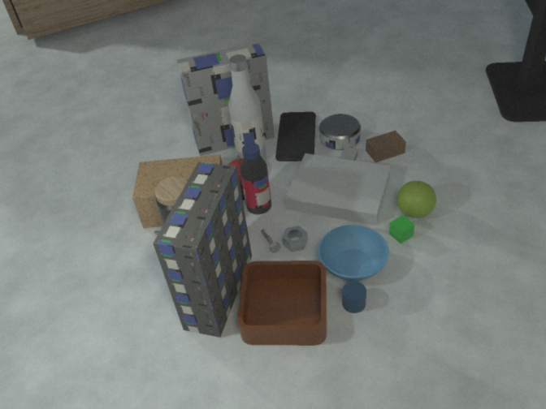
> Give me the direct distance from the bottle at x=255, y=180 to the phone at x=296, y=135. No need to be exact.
~24cm
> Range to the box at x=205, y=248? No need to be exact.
The depth is 75cm.
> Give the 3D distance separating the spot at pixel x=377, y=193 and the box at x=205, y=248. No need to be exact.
About 39cm, straight-line.
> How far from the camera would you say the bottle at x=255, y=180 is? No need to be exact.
Maybe 98cm.
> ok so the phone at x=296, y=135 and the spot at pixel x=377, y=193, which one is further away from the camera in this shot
The more distant is the phone at x=296, y=135.
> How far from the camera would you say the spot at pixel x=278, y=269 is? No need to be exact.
Estimated at 91cm.
